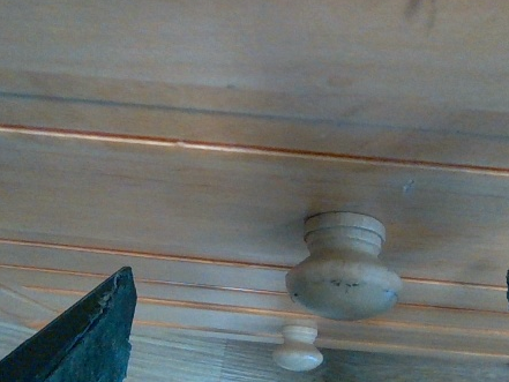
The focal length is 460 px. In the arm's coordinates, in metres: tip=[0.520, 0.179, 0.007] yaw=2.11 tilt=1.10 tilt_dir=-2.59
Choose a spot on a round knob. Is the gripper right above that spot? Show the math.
Round knob: at (297, 354)
Spot straight below the gripper: (312, 279)
Error right in the picture ≈ 0.001 m
Error up in the picture ≈ 0.016 m (measured in the arm's xy plane; from this camera angle, the point appears below the landing spot)
Picture right, in the arm's axes = (cos(yaw), sin(yaw)) = (cos(2.11), sin(2.11)) = (-0.513, 0.858)
Picture up, in the arm's axes = (-sin(yaw), cos(yaw)) = (-0.858, -0.513)
Move = error right × picture right + error up × picture up = 0.001 × (-0.513, 0.858) + 0.016 × (-0.858, -0.513) = (-0.014, -0.007) m
New position = tip + move = (0.520, 0.179) + (-0.014, -0.007) = (0.506, 0.172) m
Length of the move = √((-0.014)² + (-0.007)²) = 0.016 m
Lined up (within 0.02 m)? 0.016 < 0.02, so yes
